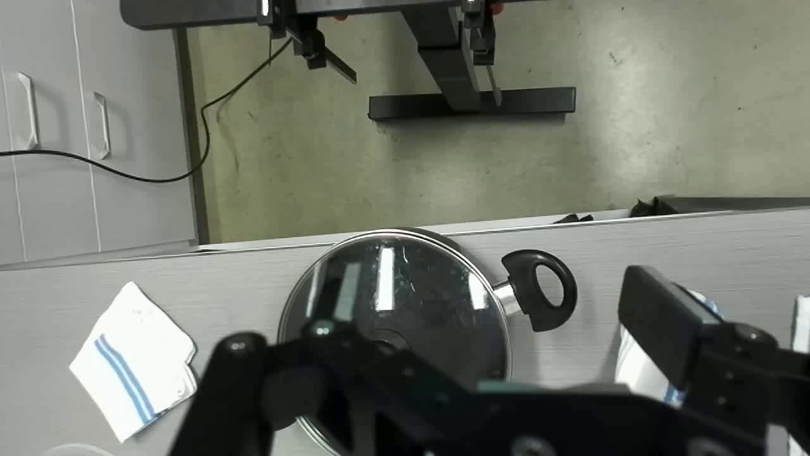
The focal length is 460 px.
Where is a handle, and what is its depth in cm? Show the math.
Location: (547, 314)
Endpoints: (528, 249), (560, 325)
Size in pixels = √((560 - 528)² + (325 - 249)²) = 82 px
Real size ≈ 7.9 cm
Depth = focal length × real size / size in pixels = 460 × 7.9 / 82 = 44.3 cm
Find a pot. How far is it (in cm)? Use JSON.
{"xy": [420, 301], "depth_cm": 50.5}
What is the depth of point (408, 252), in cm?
50.1
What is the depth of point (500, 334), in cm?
48.5
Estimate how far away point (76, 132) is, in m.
1.193
